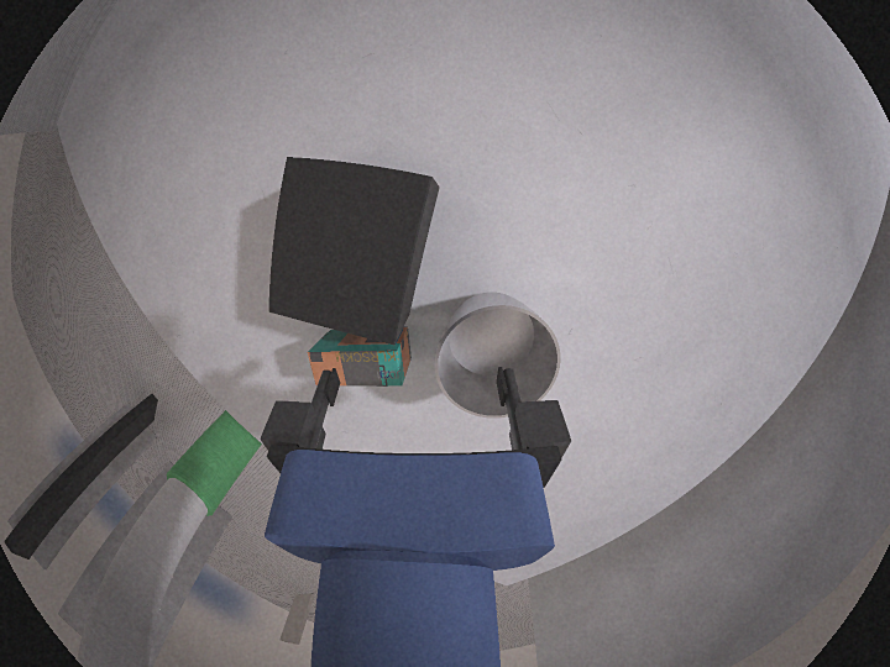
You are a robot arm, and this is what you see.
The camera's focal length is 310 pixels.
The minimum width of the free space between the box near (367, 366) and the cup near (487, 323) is 2 centimeters.
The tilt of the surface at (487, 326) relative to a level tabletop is 0°.
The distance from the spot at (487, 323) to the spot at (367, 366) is 7 centimeters.
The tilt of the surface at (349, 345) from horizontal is 89°.
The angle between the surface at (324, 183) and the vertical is 90°.
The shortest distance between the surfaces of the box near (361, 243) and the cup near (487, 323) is 2 centimeters.
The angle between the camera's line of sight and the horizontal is 68°.
